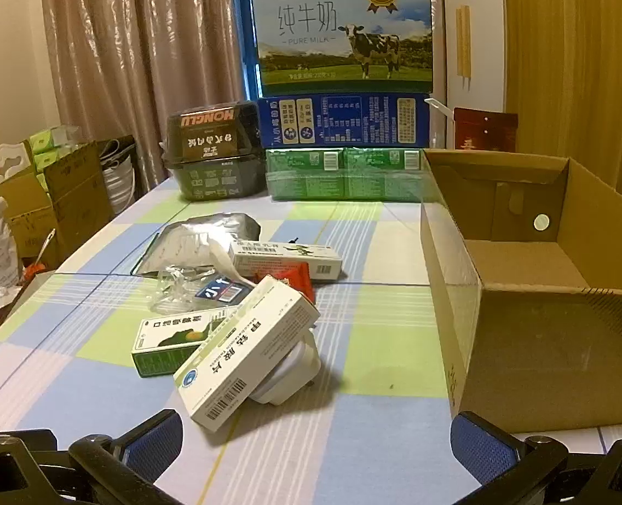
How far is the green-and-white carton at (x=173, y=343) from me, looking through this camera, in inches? approx. 13.5in
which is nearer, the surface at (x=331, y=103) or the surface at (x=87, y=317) the surface at (x=87, y=317)
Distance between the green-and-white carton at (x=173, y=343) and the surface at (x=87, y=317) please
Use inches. approx. 7.7in
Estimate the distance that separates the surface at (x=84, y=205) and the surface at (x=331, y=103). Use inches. approx. 53.2in
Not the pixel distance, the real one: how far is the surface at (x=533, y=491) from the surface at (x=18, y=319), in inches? approx. 24.5in
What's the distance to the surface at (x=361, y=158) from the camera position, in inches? approx. 25.7in
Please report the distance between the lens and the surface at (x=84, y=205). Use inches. approx. 60.9in
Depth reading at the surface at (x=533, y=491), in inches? approx. 2.4in
